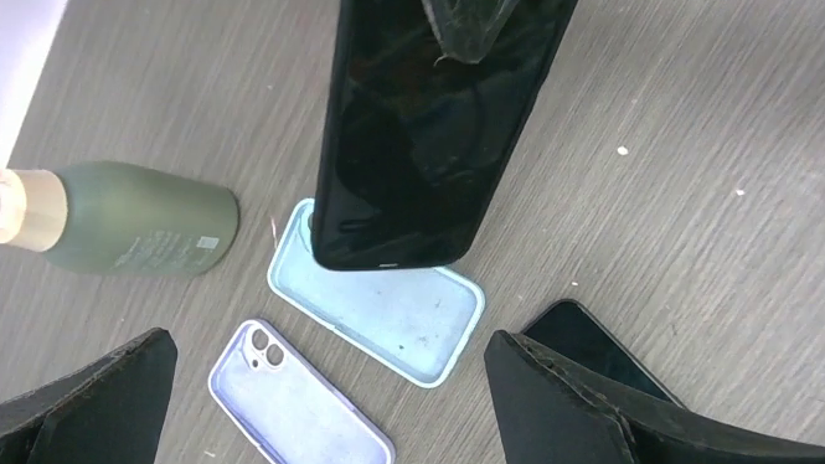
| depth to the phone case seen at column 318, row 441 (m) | 0.39 |
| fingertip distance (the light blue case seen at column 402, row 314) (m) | 0.21 |
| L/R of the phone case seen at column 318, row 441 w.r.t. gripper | left |
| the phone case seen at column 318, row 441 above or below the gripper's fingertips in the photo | below |
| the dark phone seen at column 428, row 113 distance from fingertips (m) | 0.09 |
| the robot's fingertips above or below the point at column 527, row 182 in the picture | below |
